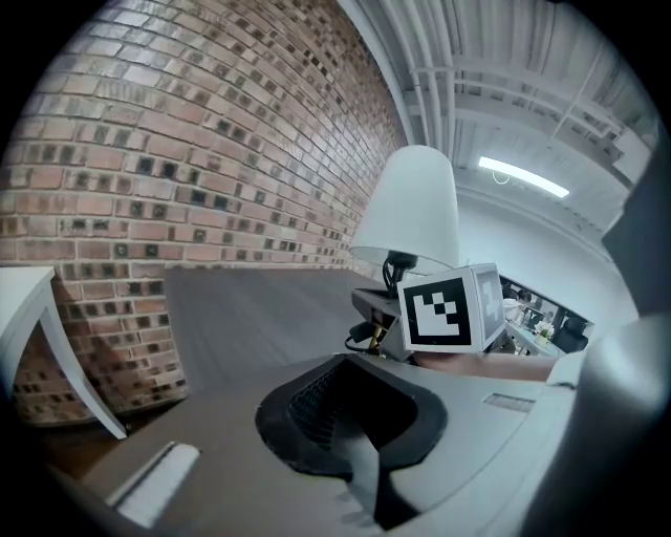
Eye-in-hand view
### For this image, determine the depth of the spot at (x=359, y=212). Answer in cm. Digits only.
120.2

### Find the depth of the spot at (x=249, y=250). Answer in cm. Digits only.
59.8

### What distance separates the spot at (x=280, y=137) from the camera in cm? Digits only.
50.1

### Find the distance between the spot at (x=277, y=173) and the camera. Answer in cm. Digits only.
56.7

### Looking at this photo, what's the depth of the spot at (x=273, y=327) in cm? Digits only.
32.7

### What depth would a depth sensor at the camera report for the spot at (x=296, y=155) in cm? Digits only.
59.4

